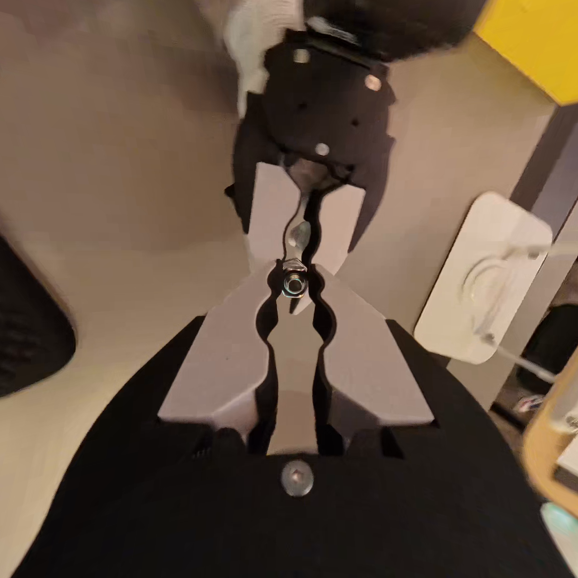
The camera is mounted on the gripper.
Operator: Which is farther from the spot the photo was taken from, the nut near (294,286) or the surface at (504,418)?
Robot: the surface at (504,418)
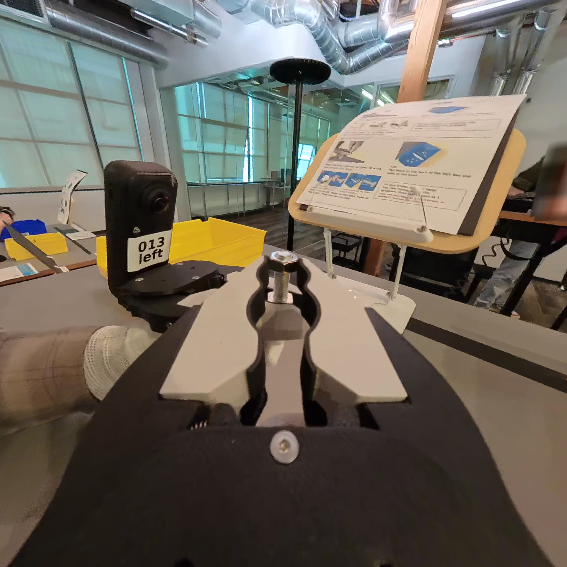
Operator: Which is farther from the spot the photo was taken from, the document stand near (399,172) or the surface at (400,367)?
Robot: the document stand near (399,172)
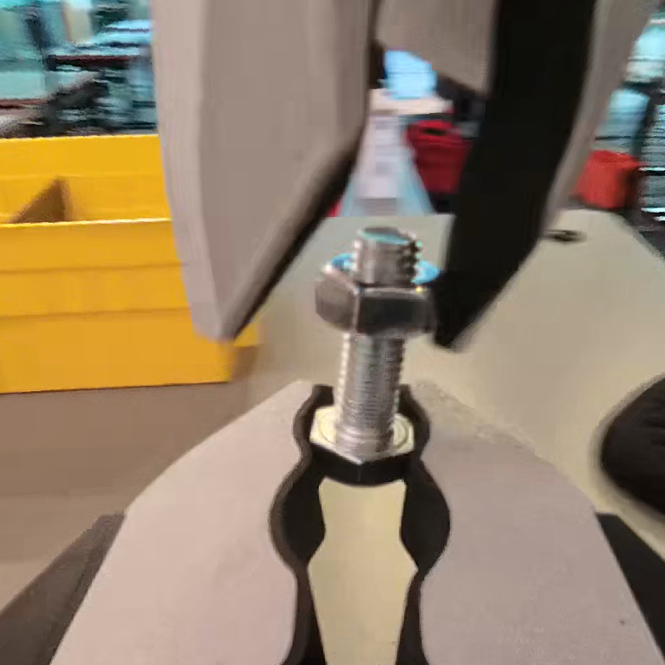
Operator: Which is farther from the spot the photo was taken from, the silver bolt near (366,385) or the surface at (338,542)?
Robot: the surface at (338,542)
